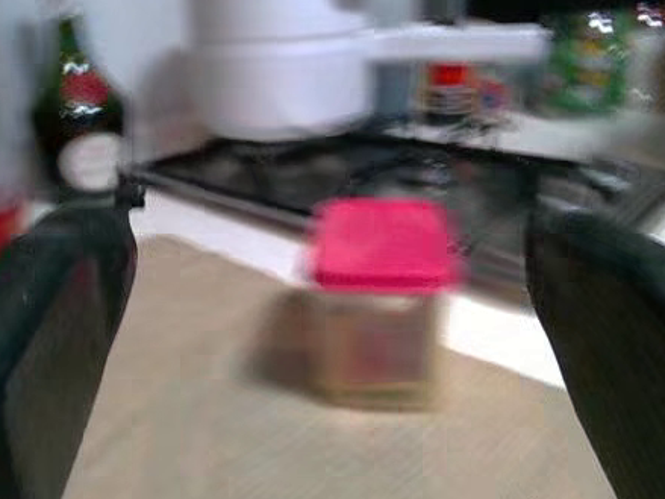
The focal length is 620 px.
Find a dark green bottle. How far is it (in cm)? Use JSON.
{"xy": [81, 111], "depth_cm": 56.9}
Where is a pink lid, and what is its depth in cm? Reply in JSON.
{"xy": [373, 244], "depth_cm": 28.1}
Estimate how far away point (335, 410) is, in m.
0.274
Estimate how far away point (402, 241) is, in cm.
28.3
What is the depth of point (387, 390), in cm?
27.6
